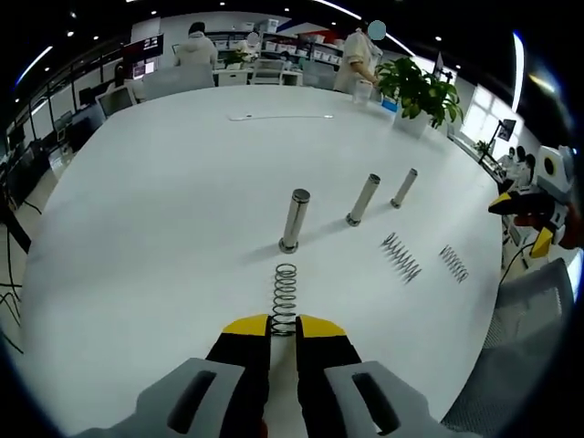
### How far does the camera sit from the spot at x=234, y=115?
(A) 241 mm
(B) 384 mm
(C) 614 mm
(B) 384 mm

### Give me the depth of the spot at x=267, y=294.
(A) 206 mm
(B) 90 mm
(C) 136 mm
(C) 136 mm

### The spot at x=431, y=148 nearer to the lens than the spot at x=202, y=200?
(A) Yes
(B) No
(B) No

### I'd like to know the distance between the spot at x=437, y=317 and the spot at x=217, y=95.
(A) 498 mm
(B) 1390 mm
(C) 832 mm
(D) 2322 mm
(C) 832 mm

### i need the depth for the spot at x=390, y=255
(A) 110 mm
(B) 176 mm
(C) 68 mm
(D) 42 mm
(B) 176 mm

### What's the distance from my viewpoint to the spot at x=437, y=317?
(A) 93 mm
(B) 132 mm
(B) 132 mm

